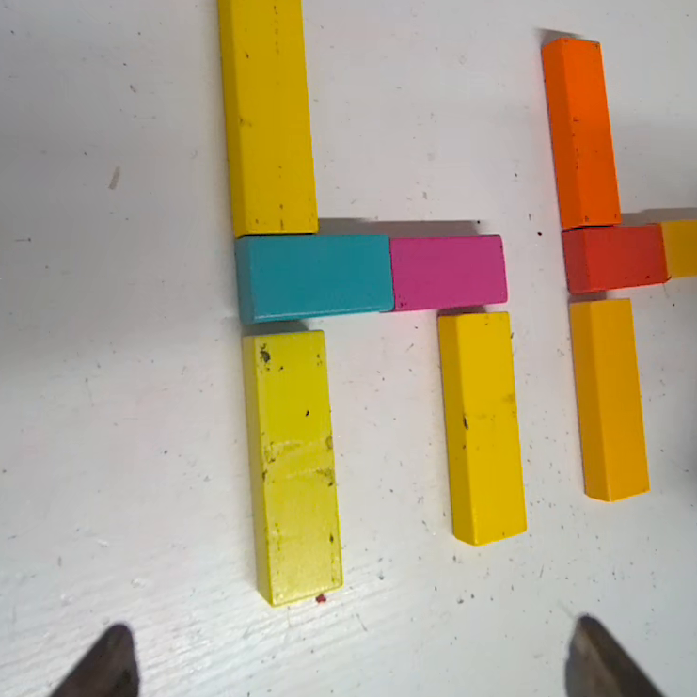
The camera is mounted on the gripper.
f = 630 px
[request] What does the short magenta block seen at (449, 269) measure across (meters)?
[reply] Close to 0.028 m.
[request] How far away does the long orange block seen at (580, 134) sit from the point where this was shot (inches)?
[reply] The depth is 12.3 in.
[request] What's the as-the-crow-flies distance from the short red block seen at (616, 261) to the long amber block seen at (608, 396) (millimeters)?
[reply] That's roughly 63 mm.
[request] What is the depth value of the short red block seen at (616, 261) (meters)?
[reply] Depth: 0.314 m.
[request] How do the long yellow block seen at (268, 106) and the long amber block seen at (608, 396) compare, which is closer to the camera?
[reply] The nearer one is the long yellow block.
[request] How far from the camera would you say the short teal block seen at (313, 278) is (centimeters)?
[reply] Roughly 23.3 cm from the viewpoint.
